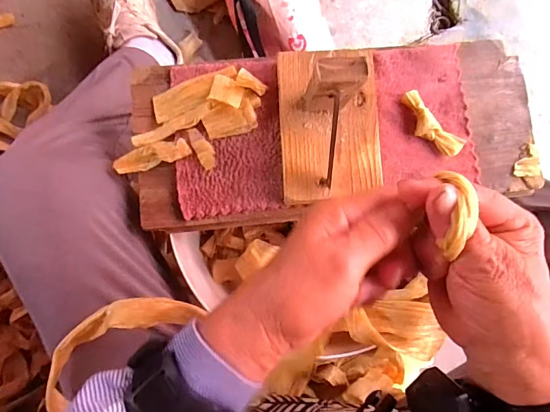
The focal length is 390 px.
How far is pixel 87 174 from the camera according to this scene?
1.185ft

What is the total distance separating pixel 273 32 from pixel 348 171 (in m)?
0.352

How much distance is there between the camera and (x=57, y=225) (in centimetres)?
33.0

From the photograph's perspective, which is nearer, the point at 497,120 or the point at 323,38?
the point at 497,120

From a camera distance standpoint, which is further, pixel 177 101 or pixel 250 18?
pixel 250 18

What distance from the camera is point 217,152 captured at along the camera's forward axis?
0.373m

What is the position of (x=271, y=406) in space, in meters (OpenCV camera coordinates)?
(-0.003, 0.191, 0.373)

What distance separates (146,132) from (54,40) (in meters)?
0.488

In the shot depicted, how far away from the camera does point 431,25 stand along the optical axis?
733 millimetres

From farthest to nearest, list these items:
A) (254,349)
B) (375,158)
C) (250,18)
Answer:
1. (250,18)
2. (375,158)
3. (254,349)

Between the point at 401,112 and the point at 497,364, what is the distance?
239 millimetres

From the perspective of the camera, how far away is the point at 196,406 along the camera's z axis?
0.697 feet

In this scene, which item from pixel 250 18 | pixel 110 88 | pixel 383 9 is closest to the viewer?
pixel 110 88

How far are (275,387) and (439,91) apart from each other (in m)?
0.362

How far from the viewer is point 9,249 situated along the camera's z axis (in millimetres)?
324

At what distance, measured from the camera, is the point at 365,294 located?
0.237 metres

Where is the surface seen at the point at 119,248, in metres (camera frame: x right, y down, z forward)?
(-0.141, 0.039, 0.364)

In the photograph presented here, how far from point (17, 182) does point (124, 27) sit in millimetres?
370

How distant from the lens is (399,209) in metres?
0.226

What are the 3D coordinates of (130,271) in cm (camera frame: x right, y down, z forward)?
(-13.1, 6.0, 36.6)

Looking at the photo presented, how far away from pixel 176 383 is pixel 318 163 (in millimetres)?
216

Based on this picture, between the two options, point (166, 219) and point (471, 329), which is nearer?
point (471, 329)

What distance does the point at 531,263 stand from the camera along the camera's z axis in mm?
203
